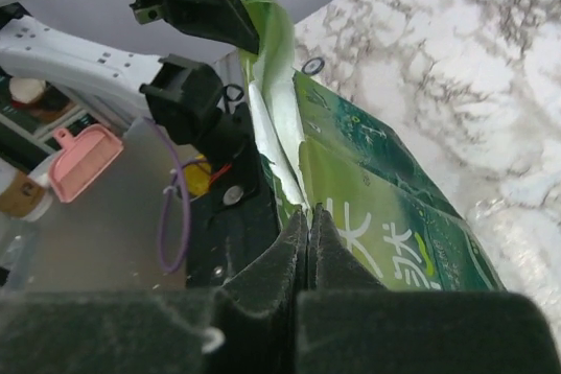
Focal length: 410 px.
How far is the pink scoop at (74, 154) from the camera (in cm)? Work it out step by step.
Physical size ≈ 13.8 cm
Opposite edges: (49, 180), (103, 126)
Size in pixels = √((103 - 49)² + (180 - 126)²) = 76 px
Depth = focal length · physical size / size in pixels = 410 · 13.8 / 76 = 74.4 cm
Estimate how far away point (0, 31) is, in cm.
47.1
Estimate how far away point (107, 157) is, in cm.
76.1
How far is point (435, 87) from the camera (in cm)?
47.1
